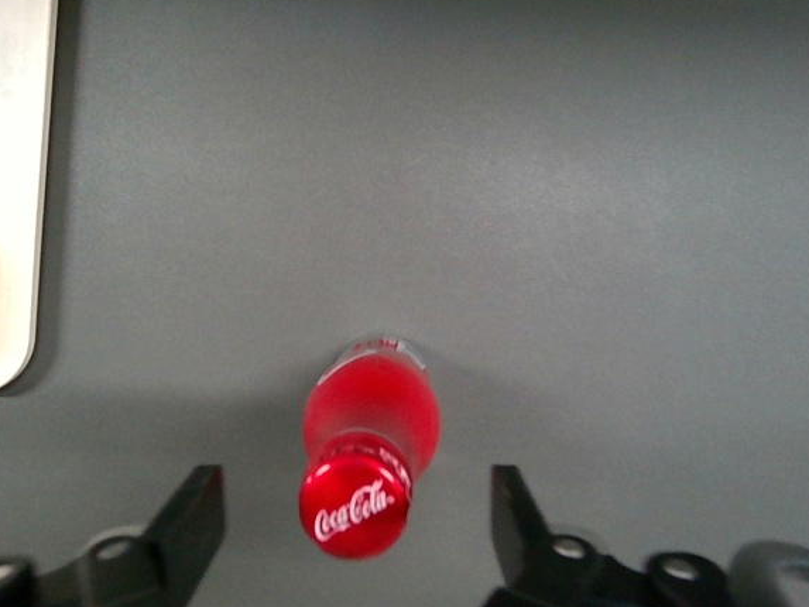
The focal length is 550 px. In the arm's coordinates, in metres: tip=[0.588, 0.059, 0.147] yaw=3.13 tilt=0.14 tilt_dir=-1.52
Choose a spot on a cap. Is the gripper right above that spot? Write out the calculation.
Cap: pixel (357, 486)
Going straight down, the gripper lands at: (350, 482)
Gap right in the picture ≈ 0.003 m
Gap up in the picture ≈ 0.005 m
Picture right, in the arm's axes = (cos(yaw), sin(yaw)) = (cos(3.13), sin(3.13)) = (-1.000, 0.012)
Picture up, in the arm's axes = (-sin(yaw), cos(yaw)) = (-0.012, -1.000)
Move = gap right × picture right + gap up × picture up = 0.003 × (-1.000, 0.012) + 0.005 × (-0.012, -1.000) = (-0.003, -0.005) m
New position = tip + move = (0.588, 0.059) + (-0.003, -0.005) = (0.585, 0.054) m
Length of the move = √((-0.003)² + (-0.005)²) = 0.006 m
Lined up (within 0.02 m)? 0.006 < 0.02, so yes
